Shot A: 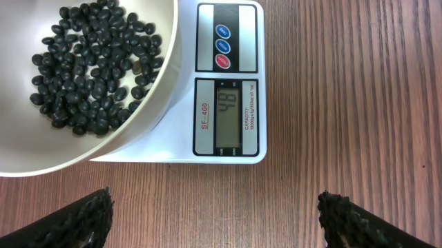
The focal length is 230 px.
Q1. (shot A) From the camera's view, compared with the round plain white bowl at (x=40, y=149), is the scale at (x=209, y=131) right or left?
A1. right

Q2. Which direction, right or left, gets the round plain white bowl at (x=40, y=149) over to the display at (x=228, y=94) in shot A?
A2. right

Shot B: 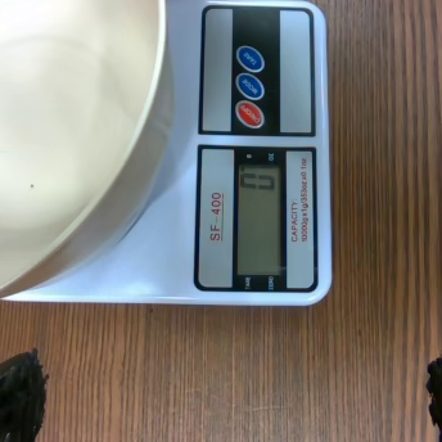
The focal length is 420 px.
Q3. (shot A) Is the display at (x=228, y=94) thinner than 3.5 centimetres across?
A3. yes

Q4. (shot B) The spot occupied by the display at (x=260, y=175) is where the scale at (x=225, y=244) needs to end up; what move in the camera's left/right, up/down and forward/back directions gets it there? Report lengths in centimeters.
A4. right by 1.6 centimetres; up by 3.2 centimetres; forward by 0.5 centimetres

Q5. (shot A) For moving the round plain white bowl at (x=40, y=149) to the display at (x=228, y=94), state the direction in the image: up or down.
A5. up

